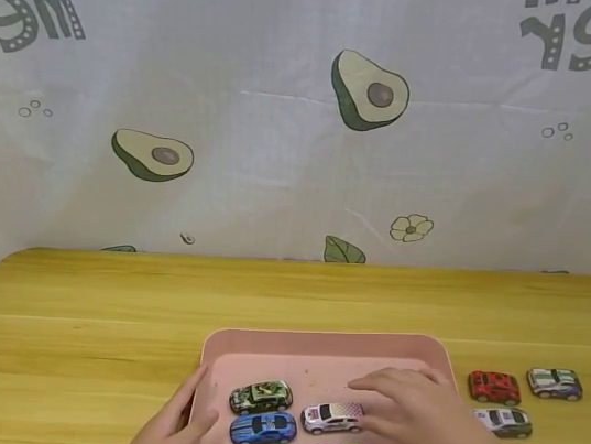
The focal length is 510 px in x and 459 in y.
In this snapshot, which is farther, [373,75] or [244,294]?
[244,294]

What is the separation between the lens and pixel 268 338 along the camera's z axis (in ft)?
1.957

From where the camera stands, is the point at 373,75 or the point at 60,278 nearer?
the point at 373,75

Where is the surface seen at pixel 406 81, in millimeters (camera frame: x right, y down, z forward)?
(119, -166, 550)

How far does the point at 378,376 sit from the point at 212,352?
0.201m

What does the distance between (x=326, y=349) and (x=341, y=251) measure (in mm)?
180

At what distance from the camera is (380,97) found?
559 mm

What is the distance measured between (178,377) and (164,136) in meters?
0.308

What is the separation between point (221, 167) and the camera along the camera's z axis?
64.4 cm

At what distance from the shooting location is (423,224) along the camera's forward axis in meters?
0.685

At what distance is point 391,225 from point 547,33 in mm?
300

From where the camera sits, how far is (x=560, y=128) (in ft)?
1.880

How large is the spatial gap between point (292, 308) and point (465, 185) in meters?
0.275

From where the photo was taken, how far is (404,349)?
0.584 metres

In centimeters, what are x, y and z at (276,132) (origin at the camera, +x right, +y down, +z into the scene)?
(-2.3, -11.7, 60.4)

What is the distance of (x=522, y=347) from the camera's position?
60.8 cm

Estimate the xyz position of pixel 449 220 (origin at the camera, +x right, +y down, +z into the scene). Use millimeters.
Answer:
(203, -2, 682)

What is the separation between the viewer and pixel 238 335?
1.949 feet

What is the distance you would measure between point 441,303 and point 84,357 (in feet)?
1.443

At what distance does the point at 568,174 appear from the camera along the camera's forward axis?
617 millimetres
